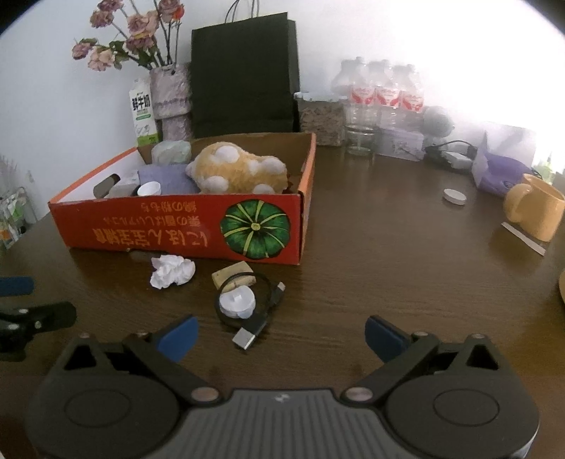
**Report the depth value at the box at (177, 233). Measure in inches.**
9.1 inches

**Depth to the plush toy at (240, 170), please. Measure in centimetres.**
25.9 centimetres

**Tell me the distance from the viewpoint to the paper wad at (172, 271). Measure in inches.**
8.4 inches

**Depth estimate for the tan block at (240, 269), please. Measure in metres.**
0.220 metres

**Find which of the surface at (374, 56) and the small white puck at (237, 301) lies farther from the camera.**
the surface at (374, 56)

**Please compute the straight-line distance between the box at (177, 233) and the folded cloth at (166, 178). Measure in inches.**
4.9 inches

